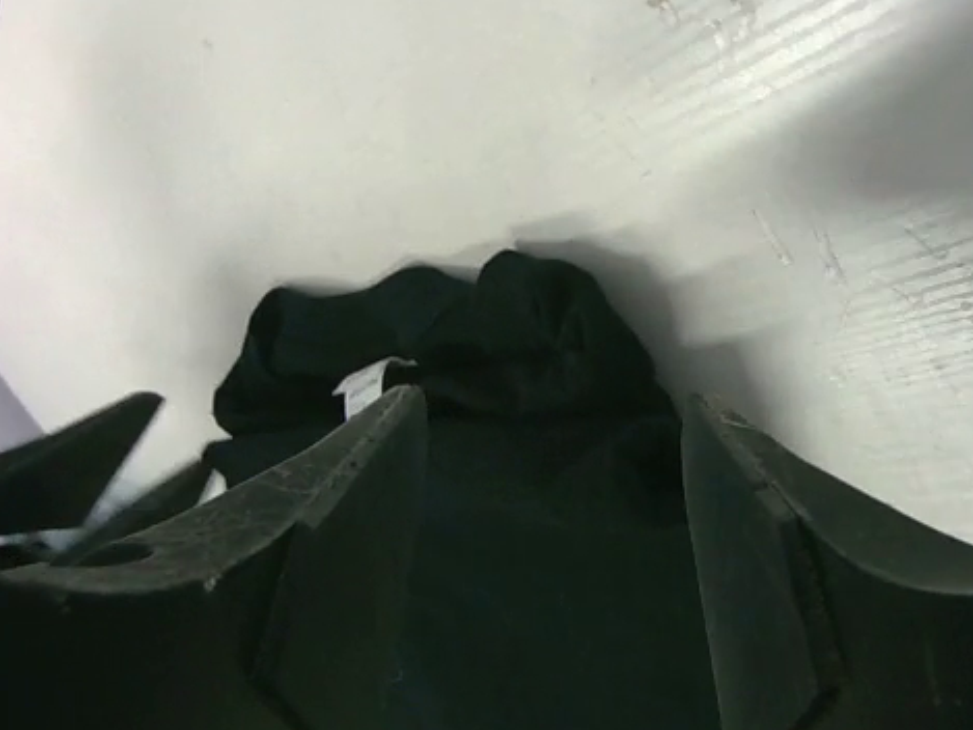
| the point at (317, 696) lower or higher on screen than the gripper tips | lower |
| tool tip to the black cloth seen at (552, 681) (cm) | 17 |
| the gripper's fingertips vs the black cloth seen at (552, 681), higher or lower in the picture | higher |
